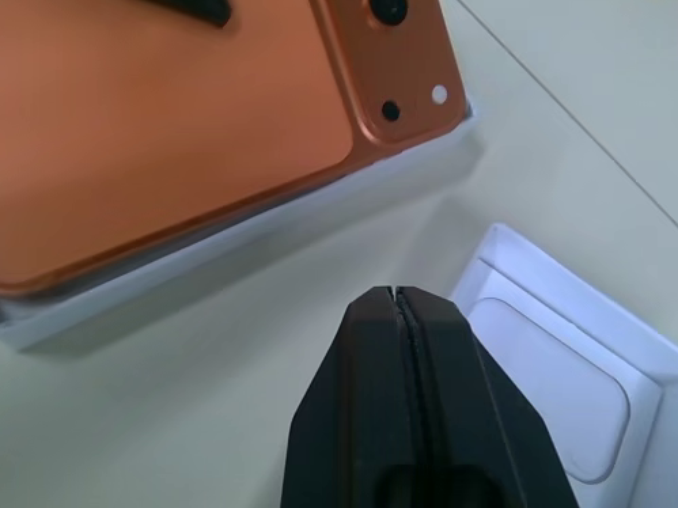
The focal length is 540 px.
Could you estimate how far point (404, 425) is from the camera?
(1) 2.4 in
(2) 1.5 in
1

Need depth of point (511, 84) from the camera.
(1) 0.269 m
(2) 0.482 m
1

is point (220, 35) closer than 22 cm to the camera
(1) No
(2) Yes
2

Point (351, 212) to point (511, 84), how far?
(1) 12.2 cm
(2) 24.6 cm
1

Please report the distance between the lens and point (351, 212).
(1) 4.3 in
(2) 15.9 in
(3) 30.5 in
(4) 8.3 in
4

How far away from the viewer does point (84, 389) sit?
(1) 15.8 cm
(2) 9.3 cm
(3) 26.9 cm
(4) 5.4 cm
1

